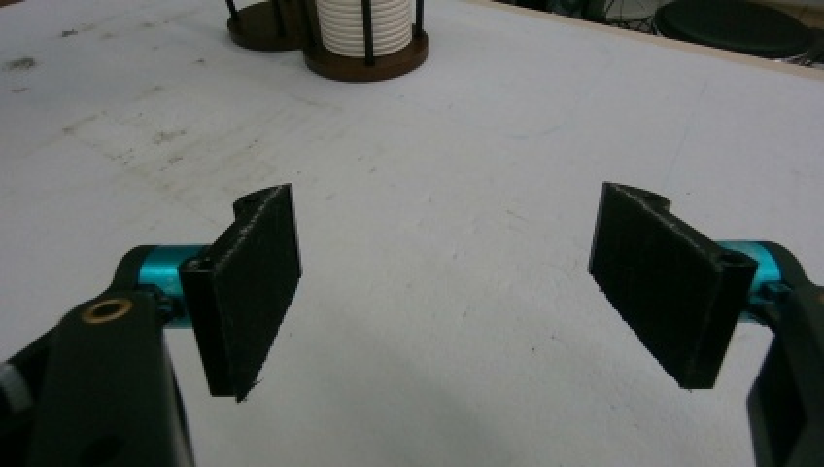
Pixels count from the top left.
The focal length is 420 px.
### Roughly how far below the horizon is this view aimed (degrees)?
47 deg

